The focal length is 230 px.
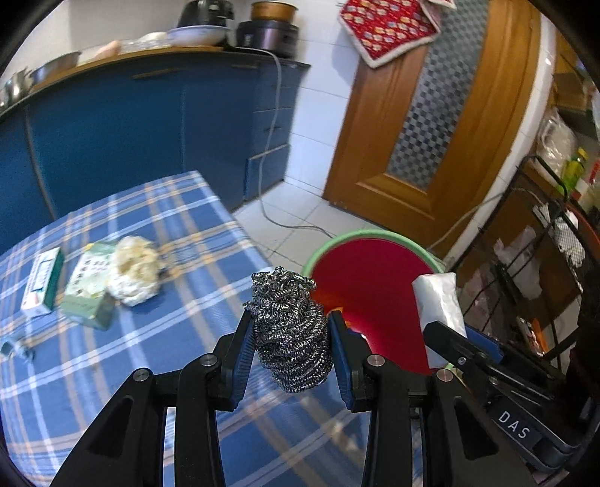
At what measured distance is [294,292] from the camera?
4.29 inches

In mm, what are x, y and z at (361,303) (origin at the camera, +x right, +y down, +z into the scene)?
(136, 98, 455)

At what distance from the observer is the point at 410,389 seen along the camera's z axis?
0.06 metres

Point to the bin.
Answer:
[375, 277]

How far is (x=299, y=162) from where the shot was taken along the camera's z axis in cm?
133.5

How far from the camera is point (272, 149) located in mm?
1149

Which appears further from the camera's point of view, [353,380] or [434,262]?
[434,262]

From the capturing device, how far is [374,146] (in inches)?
40.06

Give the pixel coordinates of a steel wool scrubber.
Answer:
(289, 326)

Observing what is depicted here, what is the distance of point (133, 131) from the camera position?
439 millimetres

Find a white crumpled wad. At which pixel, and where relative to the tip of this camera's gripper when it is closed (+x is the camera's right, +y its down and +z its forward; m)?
(133, 270), offset (-0.134, -0.023, 0.029)

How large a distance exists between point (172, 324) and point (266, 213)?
1.07 m

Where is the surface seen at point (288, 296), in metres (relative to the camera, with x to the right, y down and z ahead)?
(-0.003, 0.019, 0.106)

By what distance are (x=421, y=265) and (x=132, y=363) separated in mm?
394

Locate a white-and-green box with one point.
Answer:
(41, 281)

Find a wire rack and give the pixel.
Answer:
[544,262]

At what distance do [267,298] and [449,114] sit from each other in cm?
119.6

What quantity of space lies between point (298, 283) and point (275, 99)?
1.10 m

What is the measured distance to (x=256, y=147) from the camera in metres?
1.02

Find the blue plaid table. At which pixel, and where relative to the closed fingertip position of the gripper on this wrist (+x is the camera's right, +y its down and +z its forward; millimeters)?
(113, 360), offset (-156, 55, 8)

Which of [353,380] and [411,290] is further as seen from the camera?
[411,290]

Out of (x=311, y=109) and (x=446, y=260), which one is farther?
(x=446, y=260)

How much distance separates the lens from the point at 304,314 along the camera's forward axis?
104 mm
